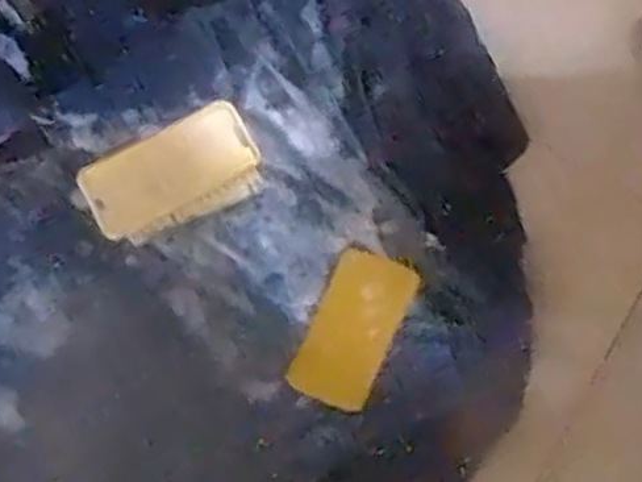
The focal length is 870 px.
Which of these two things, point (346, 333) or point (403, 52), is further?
point (403, 52)

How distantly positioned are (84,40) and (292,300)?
206mm

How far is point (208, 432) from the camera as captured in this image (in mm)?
548

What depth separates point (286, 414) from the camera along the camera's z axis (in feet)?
1.788

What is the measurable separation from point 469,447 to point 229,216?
21.4 centimetres

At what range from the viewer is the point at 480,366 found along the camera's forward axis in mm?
544

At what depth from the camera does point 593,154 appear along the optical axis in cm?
58.3

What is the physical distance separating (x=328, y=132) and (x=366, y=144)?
2.7 centimetres

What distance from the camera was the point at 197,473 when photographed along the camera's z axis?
542mm

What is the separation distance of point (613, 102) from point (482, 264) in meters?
0.155

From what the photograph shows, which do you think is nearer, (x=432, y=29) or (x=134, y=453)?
(x=134, y=453)

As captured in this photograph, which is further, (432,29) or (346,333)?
(432,29)

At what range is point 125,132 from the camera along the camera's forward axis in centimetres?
57.5

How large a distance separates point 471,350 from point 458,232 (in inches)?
3.03

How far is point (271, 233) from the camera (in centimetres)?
57.4

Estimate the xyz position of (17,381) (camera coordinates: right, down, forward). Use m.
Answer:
(-0.190, 0.088, 0.551)

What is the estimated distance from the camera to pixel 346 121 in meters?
0.590

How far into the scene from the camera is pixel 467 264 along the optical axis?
55.3 cm

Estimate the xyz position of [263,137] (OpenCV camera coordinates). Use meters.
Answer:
(-0.038, -0.069, 0.583)

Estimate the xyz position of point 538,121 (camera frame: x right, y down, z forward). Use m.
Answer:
(0.150, -0.082, 0.592)

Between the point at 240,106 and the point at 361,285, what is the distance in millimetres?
147
